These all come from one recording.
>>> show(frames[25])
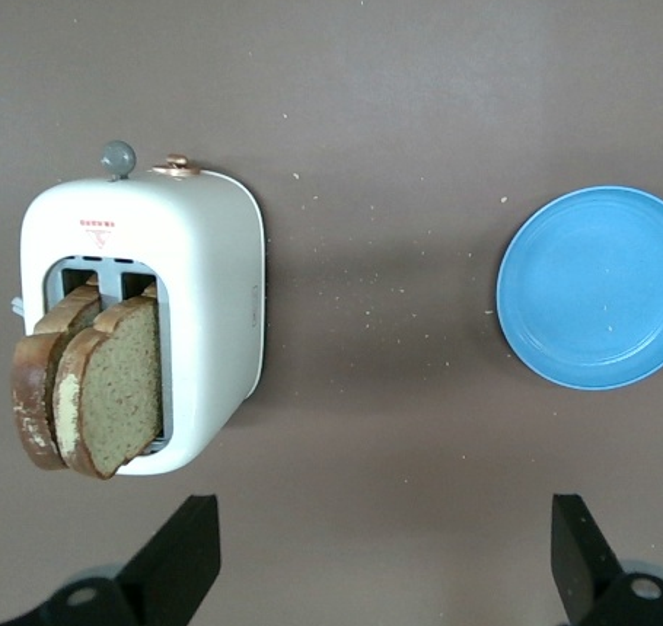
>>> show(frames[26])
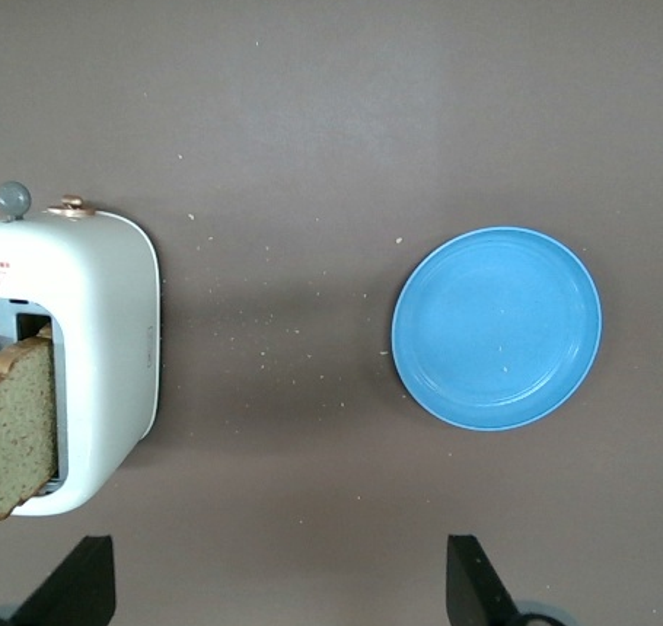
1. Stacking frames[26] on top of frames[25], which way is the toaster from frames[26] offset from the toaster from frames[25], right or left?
left
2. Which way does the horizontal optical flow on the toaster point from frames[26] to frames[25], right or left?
right
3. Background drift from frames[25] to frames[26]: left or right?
left
